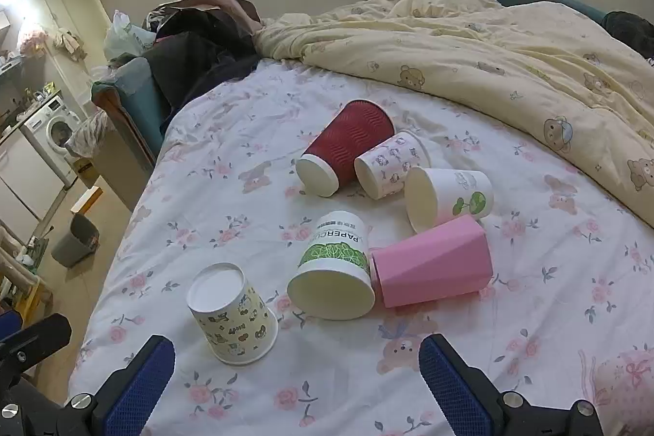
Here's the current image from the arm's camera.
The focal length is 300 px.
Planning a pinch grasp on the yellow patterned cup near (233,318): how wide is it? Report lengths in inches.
Approx. 2.2 inches.
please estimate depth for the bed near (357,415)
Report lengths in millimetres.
Approx. 199 millimetres.
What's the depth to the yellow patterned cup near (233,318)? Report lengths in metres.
Approx. 0.223 metres.
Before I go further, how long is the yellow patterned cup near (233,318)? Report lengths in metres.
Approx. 0.094 metres.
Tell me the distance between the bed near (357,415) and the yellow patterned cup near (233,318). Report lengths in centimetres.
Approx. 12.1 centimetres.
